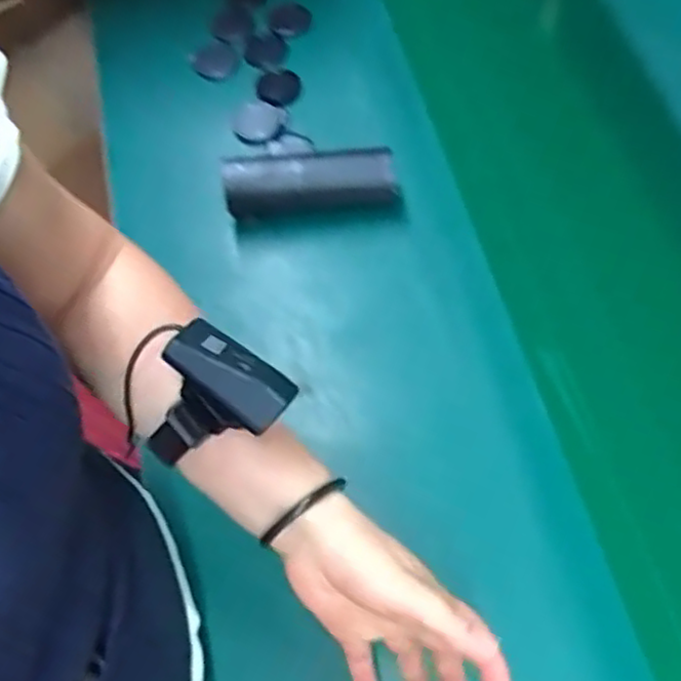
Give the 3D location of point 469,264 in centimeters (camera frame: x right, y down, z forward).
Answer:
(12.0, -7.1, 65.5)

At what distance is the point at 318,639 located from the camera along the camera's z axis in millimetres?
556

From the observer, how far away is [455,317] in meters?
0.638

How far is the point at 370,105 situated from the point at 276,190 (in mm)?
176

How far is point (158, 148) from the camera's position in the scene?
804 mm

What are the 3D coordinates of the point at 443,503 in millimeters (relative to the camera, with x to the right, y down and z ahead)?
(87, 136, 592)

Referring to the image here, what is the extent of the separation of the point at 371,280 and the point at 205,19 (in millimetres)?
426

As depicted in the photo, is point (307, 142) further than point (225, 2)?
No

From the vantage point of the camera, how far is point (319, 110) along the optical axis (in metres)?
0.779

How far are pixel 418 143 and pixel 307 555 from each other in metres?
0.474

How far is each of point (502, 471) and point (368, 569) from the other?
238 millimetres

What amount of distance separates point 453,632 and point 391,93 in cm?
59.0

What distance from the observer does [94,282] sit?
15.83 inches

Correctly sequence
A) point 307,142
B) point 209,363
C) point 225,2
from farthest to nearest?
1. point 225,2
2. point 307,142
3. point 209,363

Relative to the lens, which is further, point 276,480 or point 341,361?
point 341,361

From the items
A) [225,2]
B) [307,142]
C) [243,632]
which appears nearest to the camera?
[243,632]

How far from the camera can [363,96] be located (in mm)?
782

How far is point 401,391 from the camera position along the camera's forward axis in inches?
24.35

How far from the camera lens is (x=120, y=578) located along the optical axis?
1.243 feet

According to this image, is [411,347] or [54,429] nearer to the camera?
[54,429]

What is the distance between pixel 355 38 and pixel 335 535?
2.089 feet

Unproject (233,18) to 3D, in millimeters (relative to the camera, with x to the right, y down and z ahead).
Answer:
(-128, -383, 841)

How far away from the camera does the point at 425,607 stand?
37.7cm
